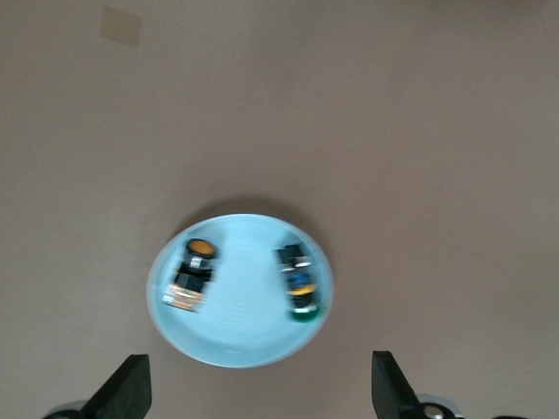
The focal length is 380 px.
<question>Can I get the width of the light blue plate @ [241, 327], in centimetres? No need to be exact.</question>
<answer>about 19 cm</answer>
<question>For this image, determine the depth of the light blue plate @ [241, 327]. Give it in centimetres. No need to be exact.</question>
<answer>about 42 cm</answer>
